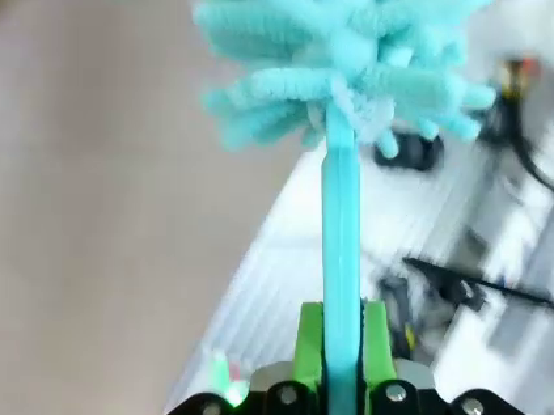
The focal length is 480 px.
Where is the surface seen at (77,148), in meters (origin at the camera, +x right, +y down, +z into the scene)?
(-0.213, -0.062, 0.475)

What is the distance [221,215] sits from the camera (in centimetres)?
56.5

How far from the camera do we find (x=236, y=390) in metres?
0.760

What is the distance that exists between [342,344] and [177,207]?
0.441m

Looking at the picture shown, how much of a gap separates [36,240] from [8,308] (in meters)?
0.085

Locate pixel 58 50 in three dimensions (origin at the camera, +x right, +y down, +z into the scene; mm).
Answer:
(-232, -163, 446)

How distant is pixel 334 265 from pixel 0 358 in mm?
502

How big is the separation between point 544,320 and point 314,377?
110.7 centimetres

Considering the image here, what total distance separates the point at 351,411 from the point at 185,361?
495 millimetres

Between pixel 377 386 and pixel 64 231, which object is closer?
pixel 377 386

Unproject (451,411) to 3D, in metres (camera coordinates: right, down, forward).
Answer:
(0.037, 0.045, 0.092)

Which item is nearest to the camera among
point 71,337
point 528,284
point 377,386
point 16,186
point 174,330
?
point 377,386

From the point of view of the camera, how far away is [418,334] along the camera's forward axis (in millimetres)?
907

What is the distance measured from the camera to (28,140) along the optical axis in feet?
1.470

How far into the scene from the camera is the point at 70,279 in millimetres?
491

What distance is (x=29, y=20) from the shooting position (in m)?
0.425

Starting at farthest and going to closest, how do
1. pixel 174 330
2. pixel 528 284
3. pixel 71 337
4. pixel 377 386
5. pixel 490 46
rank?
pixel 528 284 → pixel 490 46 → pixel 174 330 → pixel 71 337 → pixel 377 386

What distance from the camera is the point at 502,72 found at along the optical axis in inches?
34.29

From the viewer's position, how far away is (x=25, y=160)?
0.450 meters

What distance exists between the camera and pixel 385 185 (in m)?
0.855

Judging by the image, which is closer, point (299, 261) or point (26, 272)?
point (26, 272)

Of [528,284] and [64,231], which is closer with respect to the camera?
[64,231]

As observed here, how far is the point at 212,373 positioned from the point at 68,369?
0.936 feet
